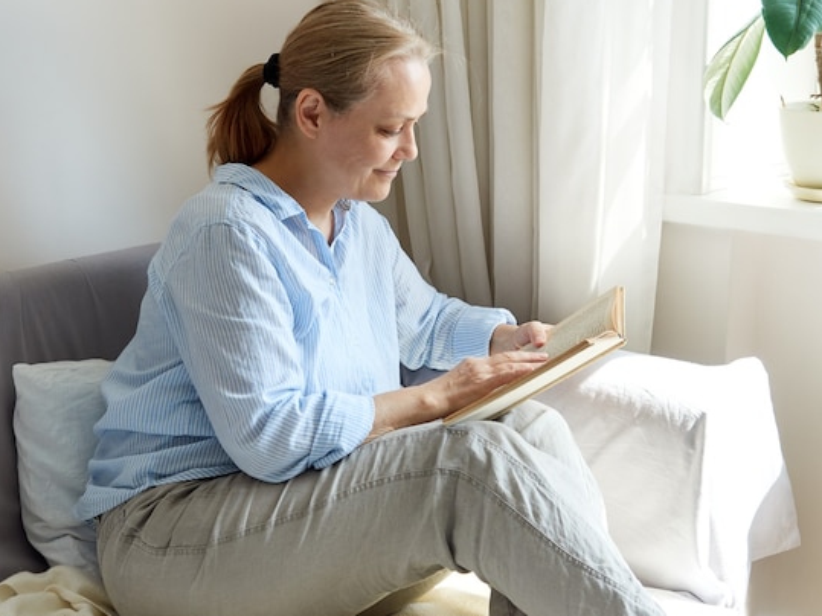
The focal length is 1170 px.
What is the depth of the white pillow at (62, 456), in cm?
166.5
